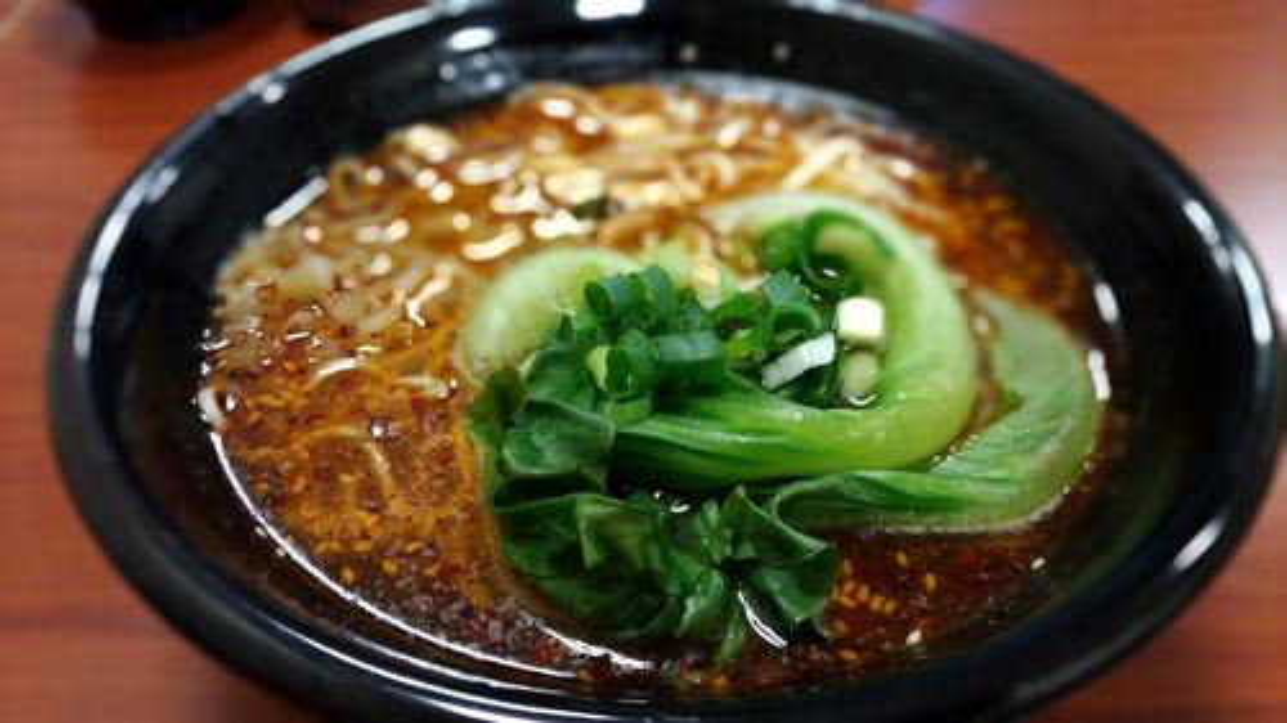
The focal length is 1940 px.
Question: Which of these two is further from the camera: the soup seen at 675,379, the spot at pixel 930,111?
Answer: I'd go with the spot at pixel 930,111.

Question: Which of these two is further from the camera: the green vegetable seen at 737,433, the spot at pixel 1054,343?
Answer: I'd go with the spot at pixel 1054,343.

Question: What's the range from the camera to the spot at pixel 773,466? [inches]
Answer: It's roughly 13.1 inches from the lens.

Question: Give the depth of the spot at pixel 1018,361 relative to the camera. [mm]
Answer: It's roughly 380 millimetres from the lens.

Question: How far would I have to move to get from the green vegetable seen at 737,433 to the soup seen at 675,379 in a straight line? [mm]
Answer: ~14 millimetres

